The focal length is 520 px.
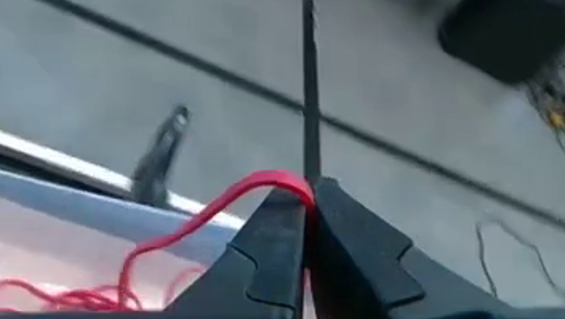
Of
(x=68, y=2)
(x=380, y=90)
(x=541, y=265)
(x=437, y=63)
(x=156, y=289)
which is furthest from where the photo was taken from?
(x=437, y=63)

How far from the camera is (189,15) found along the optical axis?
2.003 meters

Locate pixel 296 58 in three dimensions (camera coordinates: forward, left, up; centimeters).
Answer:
(221.8, -6.0, 43.7)

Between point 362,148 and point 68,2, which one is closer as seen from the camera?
point 68,2

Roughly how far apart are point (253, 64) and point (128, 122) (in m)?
0.665

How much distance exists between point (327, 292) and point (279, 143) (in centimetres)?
172.4

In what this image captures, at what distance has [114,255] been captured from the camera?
30.5cm

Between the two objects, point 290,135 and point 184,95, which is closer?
point 184,95

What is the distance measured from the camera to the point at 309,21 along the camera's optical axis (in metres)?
2.477

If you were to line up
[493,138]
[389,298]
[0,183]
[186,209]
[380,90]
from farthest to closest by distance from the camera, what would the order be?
[493,138] > [380,90] > [186,209] > [0,183] > [389,298]

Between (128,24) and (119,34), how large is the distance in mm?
72

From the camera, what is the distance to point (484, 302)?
0.200 feet

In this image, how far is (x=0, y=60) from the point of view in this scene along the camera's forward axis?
4.616 ft

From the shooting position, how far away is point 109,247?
306mm

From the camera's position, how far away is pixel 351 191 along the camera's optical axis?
6.092 feet

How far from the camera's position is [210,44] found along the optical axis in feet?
6.408

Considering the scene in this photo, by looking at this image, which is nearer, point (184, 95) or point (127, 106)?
point (127, 106)

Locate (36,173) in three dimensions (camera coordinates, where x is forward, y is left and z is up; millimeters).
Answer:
(291, 141, -8)

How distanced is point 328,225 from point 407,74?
2.696m

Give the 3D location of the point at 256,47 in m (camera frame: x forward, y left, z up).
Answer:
(2.110, 0.107, 0.463)

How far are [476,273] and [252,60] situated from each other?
114.7 cm

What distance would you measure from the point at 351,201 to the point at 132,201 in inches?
9.37

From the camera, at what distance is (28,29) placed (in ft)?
4.999
